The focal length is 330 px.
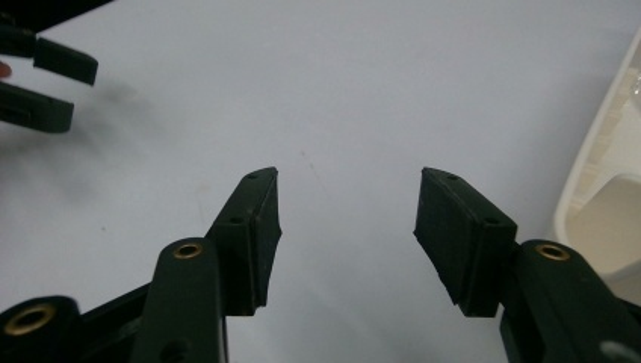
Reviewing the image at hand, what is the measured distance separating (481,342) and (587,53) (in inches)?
9.80

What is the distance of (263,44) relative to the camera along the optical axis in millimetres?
333

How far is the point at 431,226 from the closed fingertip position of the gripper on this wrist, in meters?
0.030

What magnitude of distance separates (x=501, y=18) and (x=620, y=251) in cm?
26.6

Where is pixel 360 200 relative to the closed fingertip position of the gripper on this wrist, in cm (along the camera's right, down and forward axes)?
(1.5, 0.5, 8.2)

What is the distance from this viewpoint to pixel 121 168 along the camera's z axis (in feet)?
0.792

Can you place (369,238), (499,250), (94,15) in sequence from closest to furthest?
(499,250)
(369,238)
(94,15)

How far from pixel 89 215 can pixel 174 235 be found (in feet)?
0.221

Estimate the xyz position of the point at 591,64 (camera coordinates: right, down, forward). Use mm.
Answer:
(207, -89, 248)

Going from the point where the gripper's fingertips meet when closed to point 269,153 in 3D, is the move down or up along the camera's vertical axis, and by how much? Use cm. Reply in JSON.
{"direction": "up", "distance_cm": 2.6}

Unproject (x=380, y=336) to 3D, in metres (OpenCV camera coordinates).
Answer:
(0.027, 0.070, 0.147)

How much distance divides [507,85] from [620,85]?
0.064 metres

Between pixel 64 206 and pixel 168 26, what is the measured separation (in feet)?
0.860

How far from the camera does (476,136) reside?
21.4 cm

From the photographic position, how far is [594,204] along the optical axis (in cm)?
11.6

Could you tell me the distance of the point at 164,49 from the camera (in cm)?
35.5

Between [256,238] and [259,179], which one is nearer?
[256,238]

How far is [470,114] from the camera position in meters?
0.229

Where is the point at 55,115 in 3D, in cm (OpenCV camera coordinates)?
(-16.9, -4.2, 20.8)

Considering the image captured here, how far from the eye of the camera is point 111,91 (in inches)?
12.32

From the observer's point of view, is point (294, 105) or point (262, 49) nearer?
point (294, 105)

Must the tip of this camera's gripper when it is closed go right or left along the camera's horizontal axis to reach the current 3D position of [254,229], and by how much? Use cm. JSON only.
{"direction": "left", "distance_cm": 2.4}

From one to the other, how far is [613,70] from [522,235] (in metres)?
0.173

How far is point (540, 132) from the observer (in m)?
0.210

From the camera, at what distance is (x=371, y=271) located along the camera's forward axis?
0.167 meters

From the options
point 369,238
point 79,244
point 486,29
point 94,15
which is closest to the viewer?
point 369,238

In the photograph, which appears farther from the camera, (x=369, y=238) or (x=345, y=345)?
(x=369, y=238)
